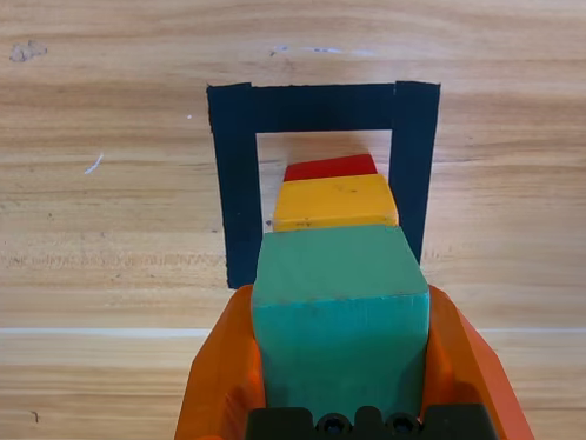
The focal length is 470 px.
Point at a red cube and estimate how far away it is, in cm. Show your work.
Pixel: (332, 167)
Edge pixels: (286, 171), (374, 163)
Size in the image = √((374 − 286)² + (171 − 163)²) = 88 px
True size ≈ 4.0 cm
Depth = focal length × true size / size in the image = 470 × 4.0 / 88 = 21.4 cm
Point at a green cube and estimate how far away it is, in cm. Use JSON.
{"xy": [339, 330], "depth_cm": 11.0}
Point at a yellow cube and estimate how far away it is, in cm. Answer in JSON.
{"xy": [333, 202], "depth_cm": 15.2}
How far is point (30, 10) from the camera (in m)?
0.191
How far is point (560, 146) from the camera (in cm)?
21.2
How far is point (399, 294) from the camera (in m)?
0.107
